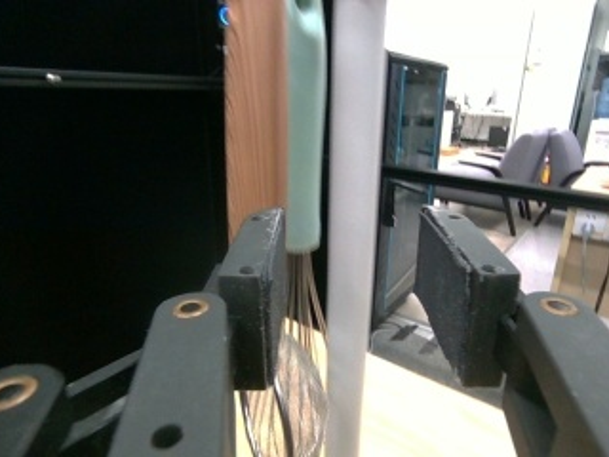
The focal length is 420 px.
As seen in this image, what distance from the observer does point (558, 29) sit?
12.526 feet

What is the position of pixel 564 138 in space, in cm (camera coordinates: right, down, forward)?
(186.5, -64.9, 284.9)

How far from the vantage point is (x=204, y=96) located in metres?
1.29

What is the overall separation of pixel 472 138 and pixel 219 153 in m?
3.86

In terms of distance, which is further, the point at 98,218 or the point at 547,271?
the point at 547,271

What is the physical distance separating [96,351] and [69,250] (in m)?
0.32

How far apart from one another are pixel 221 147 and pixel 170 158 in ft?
0.66

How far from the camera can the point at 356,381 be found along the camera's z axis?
19.3 cm

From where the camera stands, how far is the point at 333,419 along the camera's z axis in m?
0.20

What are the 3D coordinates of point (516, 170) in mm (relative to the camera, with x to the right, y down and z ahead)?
(1561, -426, 2946)

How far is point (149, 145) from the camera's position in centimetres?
119.7

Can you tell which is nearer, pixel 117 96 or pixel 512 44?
pixel 117 96

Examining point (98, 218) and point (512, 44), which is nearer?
point (98, 218)

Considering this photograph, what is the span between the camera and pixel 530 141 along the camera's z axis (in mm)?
2881

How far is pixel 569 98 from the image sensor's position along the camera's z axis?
3.89m

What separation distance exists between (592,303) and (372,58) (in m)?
1.52

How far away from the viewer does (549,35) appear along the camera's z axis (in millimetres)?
3878
